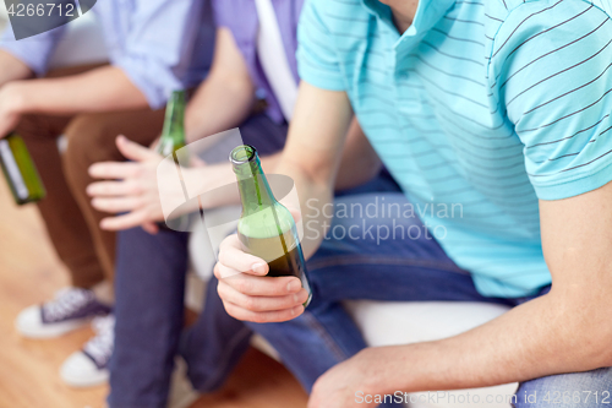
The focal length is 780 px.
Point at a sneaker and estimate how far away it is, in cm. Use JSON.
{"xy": [60, 314], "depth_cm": 176.9}
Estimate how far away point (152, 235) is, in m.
1.366
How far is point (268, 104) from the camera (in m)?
1.516
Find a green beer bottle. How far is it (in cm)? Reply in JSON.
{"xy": [266, 221], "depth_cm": 92.8}
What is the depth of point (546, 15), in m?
0.885
